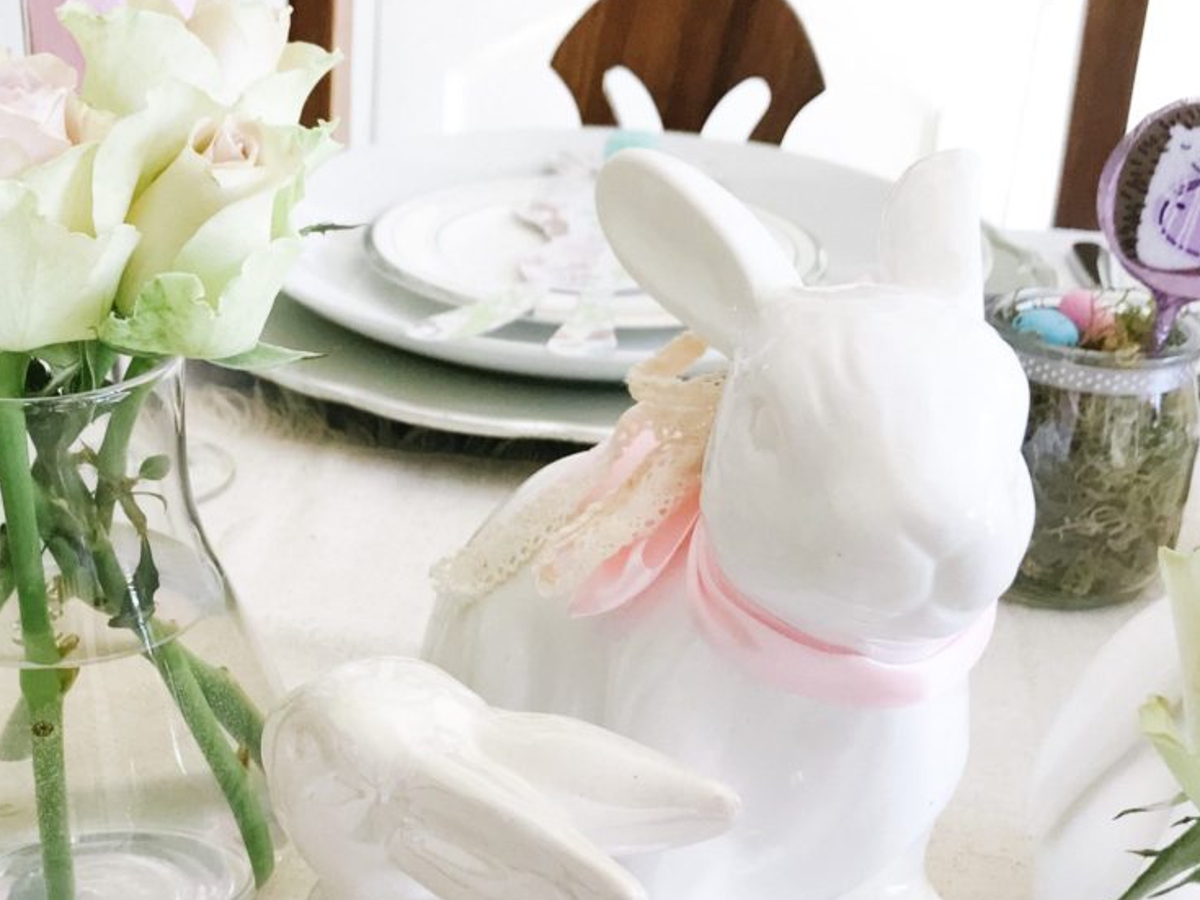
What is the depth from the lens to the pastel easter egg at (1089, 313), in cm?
68.0
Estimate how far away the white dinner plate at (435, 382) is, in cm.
82.2
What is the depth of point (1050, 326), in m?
0.67
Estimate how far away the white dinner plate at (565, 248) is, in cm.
90.2
